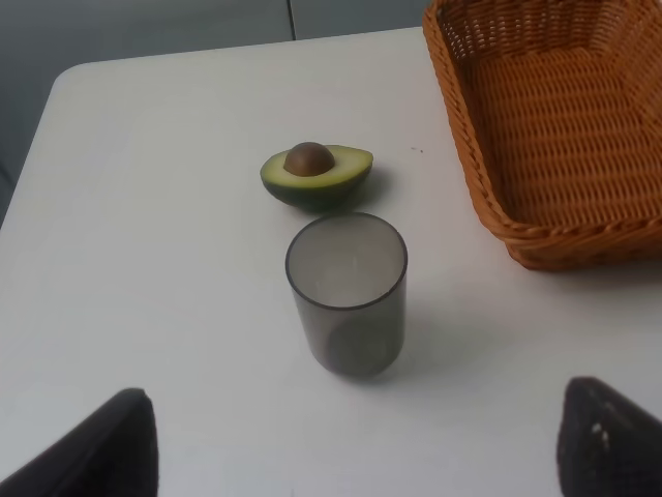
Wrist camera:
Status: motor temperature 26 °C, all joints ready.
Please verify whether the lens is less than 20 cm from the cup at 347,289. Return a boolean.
false
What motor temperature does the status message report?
26 °C
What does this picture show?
A white tabletop holds a translucent grey cup, a halved avocado with its pit and a brown woven basket, with dark gripper fingers at the lower edges.
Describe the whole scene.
A smoky, see-through cup stands near the middle of a white table, with half an avocado just behind it. A brown woven basket sits at the upper right, partly out of view. Two dark, blurry gripper fingers reach in from the bottom corners.
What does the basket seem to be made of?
It seems to be made of woven wicker or a similar material.
